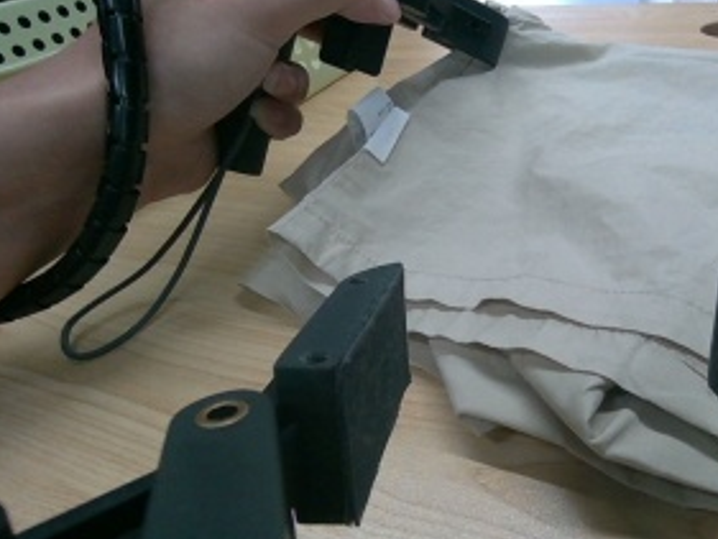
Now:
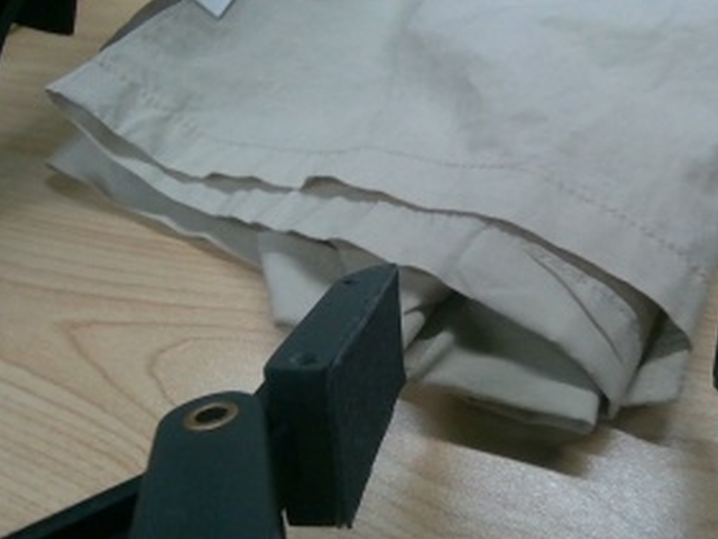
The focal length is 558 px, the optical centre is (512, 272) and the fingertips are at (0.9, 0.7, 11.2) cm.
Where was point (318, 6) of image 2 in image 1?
[455, 149]
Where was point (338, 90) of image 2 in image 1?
[486, 224]
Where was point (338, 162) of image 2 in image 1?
[503, 287]
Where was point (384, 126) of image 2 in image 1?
[534, 257]
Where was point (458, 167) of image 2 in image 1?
[610, 292]
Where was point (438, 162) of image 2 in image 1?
[592, 288]
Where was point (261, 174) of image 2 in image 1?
[437, 297]
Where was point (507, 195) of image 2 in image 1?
[659, 316]
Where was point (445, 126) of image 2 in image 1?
[587, 257]
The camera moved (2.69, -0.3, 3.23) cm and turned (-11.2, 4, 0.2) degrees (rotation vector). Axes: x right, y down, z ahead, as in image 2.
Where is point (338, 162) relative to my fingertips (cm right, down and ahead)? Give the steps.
In image 1: (503, 287)
Lens distortion: small
With the camera's turn undone = (503, 287) rotated by (11.2, -4, -0.2) degrees = (463, 177)
Shift in x = 463 - 338 = 125 px
Pixels from centre = 463 - 512 = -49 px
Depth = (focal length * move right - pixels from centre * move ahead) / shift = (558 * 2.69 - (-49) * 3.23) / 125 = (1501.02 - (-158.27)) / 125 = 1659.29 / 125 = 13.3 cm
Right of the camera = (x - centre x) * depth / focal length = (338 - 512) * 13.3 / 558 = -4.1 cm
Down from the camera = (y - centre y) * depth / focal length = (162 - 272) * 13.3 / 558 = -2.6 cm
Offset = (right, down, depth) - fingertips = (-4.1, -2.6, 13.3) - (0.9, 0.7, 11.2) = (-5.0, -3.3, 2.1) cm
If I closed now, would that point be between the fingertips? no
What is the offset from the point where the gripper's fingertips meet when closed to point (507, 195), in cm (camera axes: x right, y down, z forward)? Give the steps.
In image 1: (659, 316)
Lens distortion: small
With the camera's turn undone = (659, 316) rotated by (11.2, -4, -0.2) degrees = (618, 206)
Shift in x = 618 - 507 = 111 px
Pixels from centre = 618 - 512 = 106 px
Depth = (focal length * move right - pixels from centre * move ahead) / shift = (558 * 2.69 - 106 * 3.23) / 111 = (1501.02 - 342.38) / 111 = 1158.64 / 111 = 10.4 cm
Right of the camera = (x - centre x) * depth / focal length = (507 - 512) * 10.4 / 558 = -0.1 cm
Down from the camera = (y - centre y) * depth / focal length = (195 - 272) * 10.4 / 558 = -1.4 cm
Offset = (right, down, depth) - fingertips = (-0.1, -1.4, 10.4) - (0.9, 0.7, 11.2) = (-1.0, -2.1, -0.8) cm
If I closed now, would that point be between the fingertips? no
